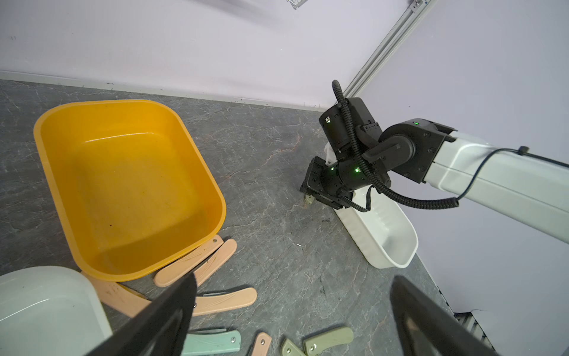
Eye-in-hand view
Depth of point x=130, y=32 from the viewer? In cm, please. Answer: ~35.8 centimetres
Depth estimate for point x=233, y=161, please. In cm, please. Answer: ~43.2 centimetres
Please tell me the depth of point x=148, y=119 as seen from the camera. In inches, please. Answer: ~13.7 inches
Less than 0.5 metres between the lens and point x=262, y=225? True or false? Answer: True
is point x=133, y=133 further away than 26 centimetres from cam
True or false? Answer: True
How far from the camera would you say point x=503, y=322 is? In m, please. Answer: ~0.509 metres
